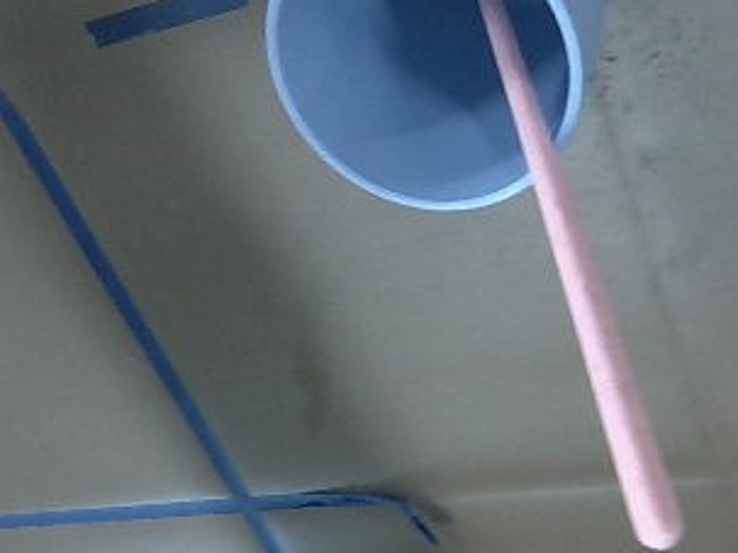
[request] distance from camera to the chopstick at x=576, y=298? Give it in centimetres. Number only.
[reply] 24.0
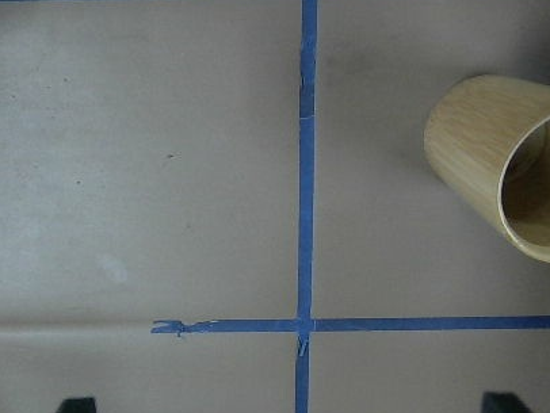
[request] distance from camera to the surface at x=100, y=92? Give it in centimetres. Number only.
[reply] 40.9
